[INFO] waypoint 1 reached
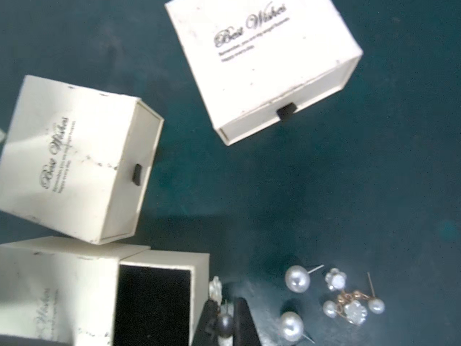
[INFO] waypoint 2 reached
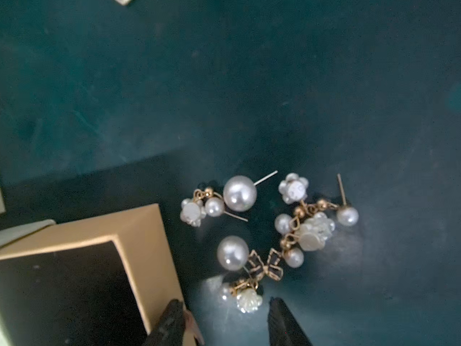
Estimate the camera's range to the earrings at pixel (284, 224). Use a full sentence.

The earrings at pixel (284, 224) sits 4.2 inches from the camera.

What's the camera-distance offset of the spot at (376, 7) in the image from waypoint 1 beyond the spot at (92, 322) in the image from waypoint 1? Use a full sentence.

Measured from the camera, the spot at (376, 7) in the image from waypoint 1 sits behind the spot at (92, 322) in the image from waypoint 1 by 1.7 inches.

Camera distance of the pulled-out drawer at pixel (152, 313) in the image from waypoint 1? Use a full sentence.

The distance between the lens and the pulled-out drawer at pixel (152, 313) in the image from waypoint 1 is 4.8 inches.

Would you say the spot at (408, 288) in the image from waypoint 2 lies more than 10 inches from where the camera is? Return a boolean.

false

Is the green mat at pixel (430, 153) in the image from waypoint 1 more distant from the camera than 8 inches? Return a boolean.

false

